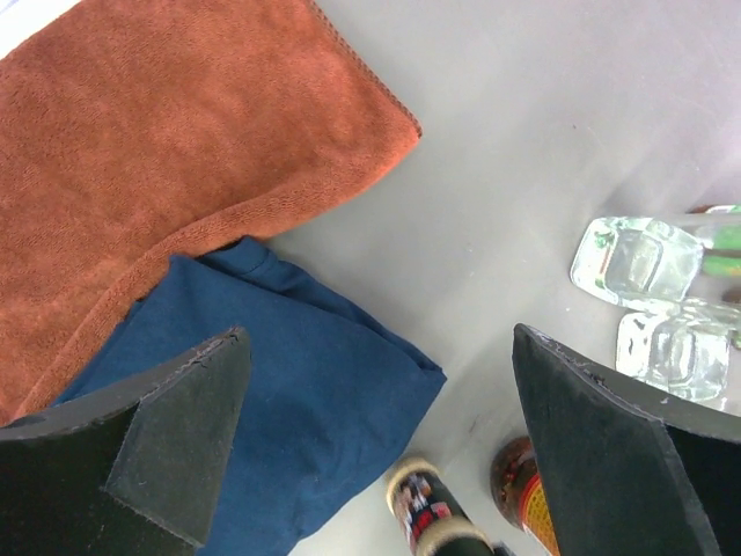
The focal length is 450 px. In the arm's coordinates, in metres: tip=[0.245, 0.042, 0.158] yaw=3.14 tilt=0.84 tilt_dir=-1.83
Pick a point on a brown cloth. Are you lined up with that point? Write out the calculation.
Brown cloth: pixel (170, 126)
Where the gripper would land, going straight down: (323, 297)
Gap right in the picture ~ -0.083 m
Gap up in the picture ~ 0.098 m
Picture right, in the arm's axes = (cos(yaw), sin(yaw)) = (cos(3.14), sin(3.14)) = (-1.000, 0.002)
Picture up, in the arm's axes = (-sin(yaw), cos(yaw)) = (-0.002, -1.000)
Move = gap right * picture right + gap up * picture up = -0.083 * (-1.000, 0.002) + 0.098 * (-0.002, -1.000) = (0.083, -0.098) m
Target = tip + move = (0.245, 0.042) + (0.083, -0.098) = (0.328, -0.056) m
Length of the move = sqrt(0.083**2 + (-0.098)**2) = 0.128 m
Lined up (within 0.02 m)? 0.128 >= 0.02, so no
